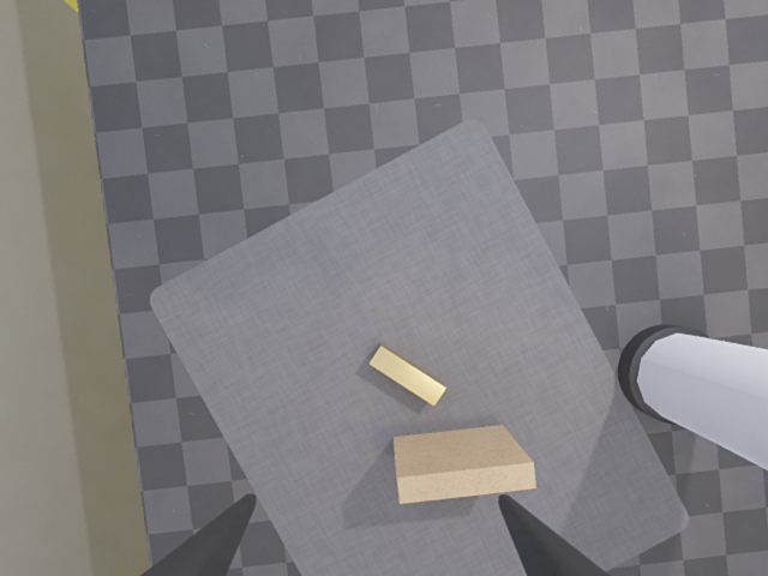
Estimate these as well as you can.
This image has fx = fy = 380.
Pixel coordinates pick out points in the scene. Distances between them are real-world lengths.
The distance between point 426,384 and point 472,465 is 2.9 inches.
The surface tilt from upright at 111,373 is 0 deg.
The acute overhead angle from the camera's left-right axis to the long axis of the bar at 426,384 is 33 deg.
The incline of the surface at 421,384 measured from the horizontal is 0 deg.
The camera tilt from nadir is 2 deg.
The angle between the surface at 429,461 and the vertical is 0 deg.
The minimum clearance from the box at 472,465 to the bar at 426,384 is 1.3 inches.
